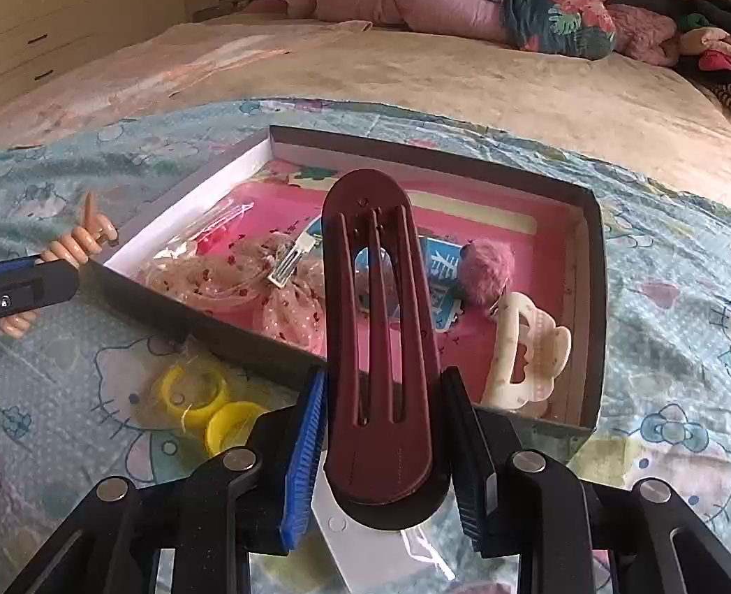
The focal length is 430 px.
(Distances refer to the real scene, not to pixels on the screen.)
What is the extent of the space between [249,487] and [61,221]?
385 mm

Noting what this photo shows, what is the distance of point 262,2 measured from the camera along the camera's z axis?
5.145ft

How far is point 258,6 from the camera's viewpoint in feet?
5.069

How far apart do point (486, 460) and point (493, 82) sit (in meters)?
0.705

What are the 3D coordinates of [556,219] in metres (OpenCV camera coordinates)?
(0.155, -0.062, 0.321)

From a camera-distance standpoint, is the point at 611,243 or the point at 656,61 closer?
the point at 611,243

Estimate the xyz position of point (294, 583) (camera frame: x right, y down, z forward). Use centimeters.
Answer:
(-3.0, 11.9, 14.8)

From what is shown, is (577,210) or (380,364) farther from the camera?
(577,210)

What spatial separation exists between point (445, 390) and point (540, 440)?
0.088 meters

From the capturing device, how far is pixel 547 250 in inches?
11.91

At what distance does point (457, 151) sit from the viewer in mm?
430

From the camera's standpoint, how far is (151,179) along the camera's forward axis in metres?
0.378

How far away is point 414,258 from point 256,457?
0.078 m

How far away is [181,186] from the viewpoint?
308 millimetres

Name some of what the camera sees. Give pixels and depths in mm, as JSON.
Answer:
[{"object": "dark tray", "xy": [593, 304], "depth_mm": 224}, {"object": "maroon barrette", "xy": [380, 346], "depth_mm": 115}]

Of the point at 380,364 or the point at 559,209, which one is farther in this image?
the point at 559,209

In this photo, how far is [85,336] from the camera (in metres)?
0.232

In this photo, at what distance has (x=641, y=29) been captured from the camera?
1085mm
